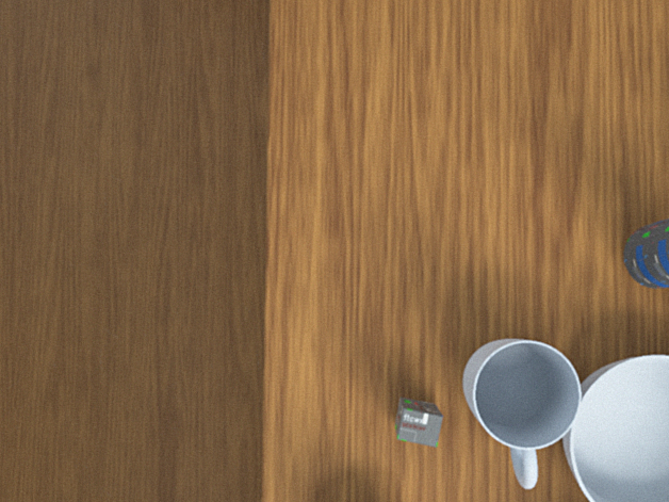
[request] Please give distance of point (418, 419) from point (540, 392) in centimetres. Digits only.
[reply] 12.8
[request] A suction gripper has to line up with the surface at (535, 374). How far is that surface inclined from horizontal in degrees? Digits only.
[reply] 0
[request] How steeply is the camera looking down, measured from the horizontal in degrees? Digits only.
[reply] 85
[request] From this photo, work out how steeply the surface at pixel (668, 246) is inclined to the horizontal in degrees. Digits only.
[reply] 90
